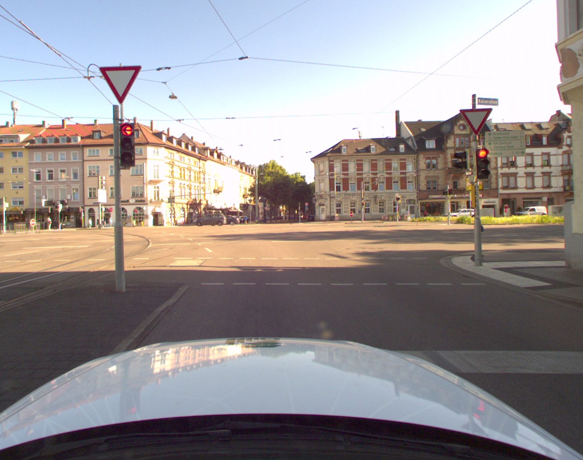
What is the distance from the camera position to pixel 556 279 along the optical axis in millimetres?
7726

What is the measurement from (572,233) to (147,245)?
48.6ft

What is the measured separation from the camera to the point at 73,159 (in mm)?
53323

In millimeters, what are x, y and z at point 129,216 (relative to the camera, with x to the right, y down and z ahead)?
(-28242, -2319, 54522)

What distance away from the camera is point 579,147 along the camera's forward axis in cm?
822

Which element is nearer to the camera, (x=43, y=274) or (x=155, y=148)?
(x=43, y=274)

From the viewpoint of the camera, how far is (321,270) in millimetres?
8798

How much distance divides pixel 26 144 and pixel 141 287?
6468 cm

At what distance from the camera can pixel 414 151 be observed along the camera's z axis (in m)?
59.7

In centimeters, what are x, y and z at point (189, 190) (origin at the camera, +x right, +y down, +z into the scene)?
(-2156, -816, 6715)

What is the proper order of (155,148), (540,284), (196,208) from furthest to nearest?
(196,208), (155,148), (540,284)

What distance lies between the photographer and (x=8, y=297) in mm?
5388

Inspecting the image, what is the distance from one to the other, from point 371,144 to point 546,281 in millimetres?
54605

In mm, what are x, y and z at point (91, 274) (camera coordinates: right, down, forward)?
(-4926, 1093, 7679)

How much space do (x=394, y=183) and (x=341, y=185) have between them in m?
9.13

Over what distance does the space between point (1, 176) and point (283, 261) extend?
66.0 meters

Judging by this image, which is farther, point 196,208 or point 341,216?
point 196,208

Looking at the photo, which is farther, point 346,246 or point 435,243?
point 435,243

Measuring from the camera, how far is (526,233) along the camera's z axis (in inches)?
852

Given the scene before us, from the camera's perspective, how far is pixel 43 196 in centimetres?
5269

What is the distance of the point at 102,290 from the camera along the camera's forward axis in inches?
236

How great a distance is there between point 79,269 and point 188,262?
116 inches

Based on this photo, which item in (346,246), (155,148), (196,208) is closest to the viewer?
(346,246)
